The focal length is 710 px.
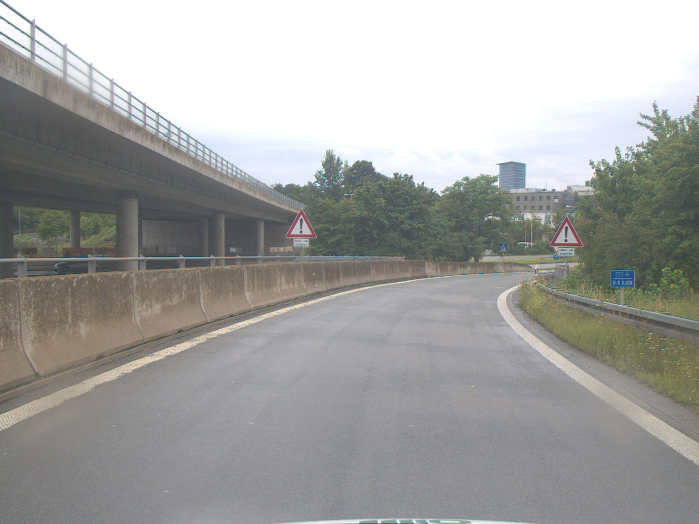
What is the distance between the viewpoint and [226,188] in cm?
5926

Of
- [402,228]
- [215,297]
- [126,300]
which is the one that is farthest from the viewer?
[402,228]

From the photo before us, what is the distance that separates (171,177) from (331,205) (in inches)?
521

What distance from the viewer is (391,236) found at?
160ft

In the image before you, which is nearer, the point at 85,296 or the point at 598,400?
the point at 598,400

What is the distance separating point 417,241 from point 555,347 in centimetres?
3713

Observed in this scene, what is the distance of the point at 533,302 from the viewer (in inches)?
766

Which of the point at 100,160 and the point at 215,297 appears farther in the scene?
the point at 100,160

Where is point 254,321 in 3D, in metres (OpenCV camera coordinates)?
(-1.91, 1.15, 14.32)

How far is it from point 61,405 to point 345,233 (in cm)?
4467

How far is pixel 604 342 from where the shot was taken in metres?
11.4

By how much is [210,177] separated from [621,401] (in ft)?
131

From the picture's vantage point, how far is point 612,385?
334 inches

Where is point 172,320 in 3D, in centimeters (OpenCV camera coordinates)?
(-291, 91, 1174)

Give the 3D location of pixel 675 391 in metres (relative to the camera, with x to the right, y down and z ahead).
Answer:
(3.83, 1.46, 8.17)

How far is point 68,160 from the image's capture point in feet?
99.5

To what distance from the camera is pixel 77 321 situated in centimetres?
867

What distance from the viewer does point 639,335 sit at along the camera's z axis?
1099 centimetres

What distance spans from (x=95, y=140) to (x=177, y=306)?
1878 centimetres

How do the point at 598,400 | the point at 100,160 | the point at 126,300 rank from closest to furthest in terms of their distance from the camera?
the point at 598,400
the point at 126,300
the point at 100,160

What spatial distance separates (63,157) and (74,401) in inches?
974

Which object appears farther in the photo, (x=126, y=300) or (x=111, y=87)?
(x=111, y=87)

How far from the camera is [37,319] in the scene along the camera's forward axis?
780 cm
